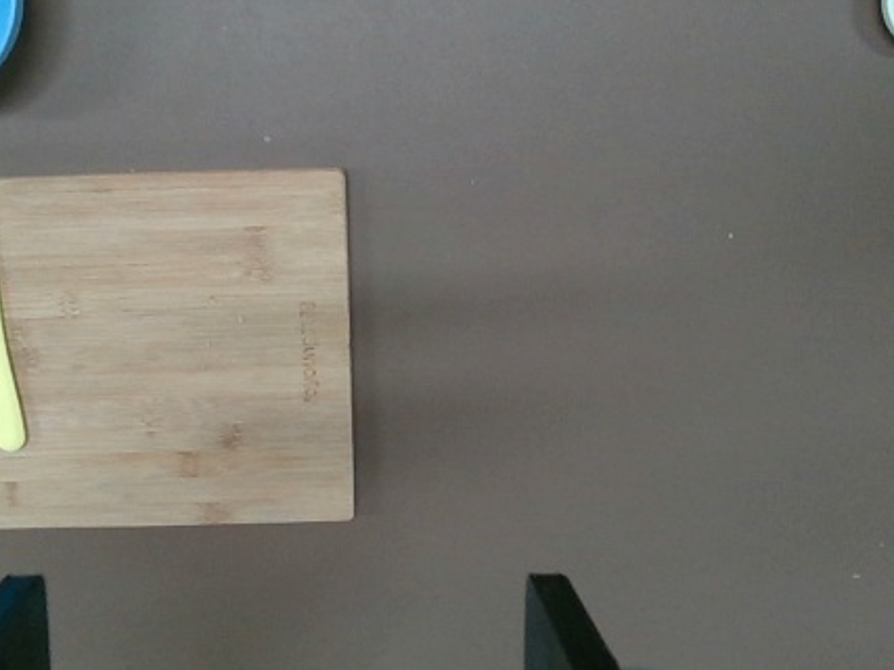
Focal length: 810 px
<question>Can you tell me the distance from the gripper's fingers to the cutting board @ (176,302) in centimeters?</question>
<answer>37.8 centimetres.</answer>
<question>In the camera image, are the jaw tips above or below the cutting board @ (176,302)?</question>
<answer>Below.</answer>
